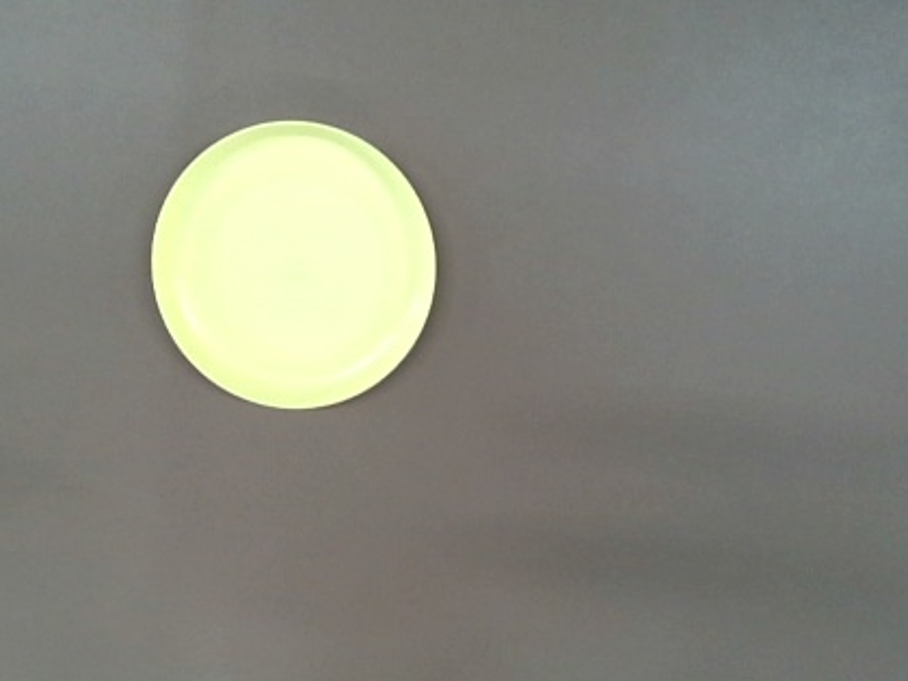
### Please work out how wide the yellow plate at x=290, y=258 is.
18.7 centimetres

